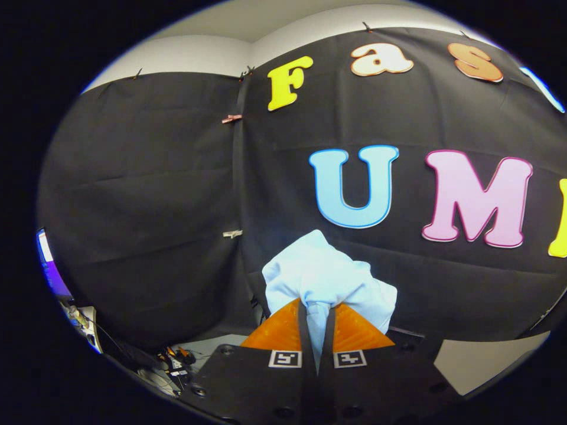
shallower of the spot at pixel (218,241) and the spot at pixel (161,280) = the spot at pixel (161,280)
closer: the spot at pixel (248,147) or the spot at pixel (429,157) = the spot at pixel (429,157)
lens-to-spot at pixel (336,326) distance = 95 mm
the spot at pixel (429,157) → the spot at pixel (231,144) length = 1026 mm
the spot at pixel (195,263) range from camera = 949 mm
